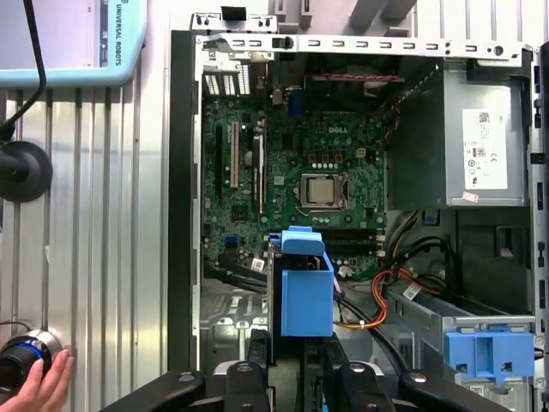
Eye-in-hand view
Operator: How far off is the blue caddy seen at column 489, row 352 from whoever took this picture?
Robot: It's roughly 31 cm from the lens.
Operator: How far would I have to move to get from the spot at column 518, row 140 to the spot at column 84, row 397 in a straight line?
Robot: About 60 cm apart.
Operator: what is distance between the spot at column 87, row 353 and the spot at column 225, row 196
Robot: The distance is about 28 cm.
